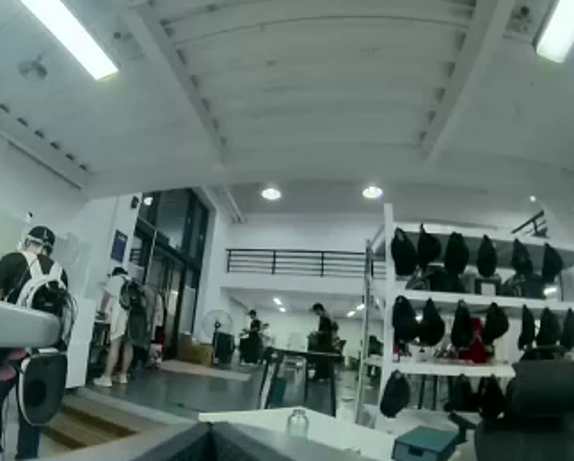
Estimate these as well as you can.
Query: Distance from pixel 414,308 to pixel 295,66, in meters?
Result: Around 1.78 metres
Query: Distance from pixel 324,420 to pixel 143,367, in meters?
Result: Around 3.45 metres
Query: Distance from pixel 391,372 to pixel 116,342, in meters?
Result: Around 2.90 metres
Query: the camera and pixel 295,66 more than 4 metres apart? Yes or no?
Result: No
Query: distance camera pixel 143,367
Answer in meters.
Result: Around 3.25 metres
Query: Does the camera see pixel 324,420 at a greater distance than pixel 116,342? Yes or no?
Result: No
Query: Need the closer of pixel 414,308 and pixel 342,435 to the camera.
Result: Pixel 342,435
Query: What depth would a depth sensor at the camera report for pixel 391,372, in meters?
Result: Around 1.37 metres
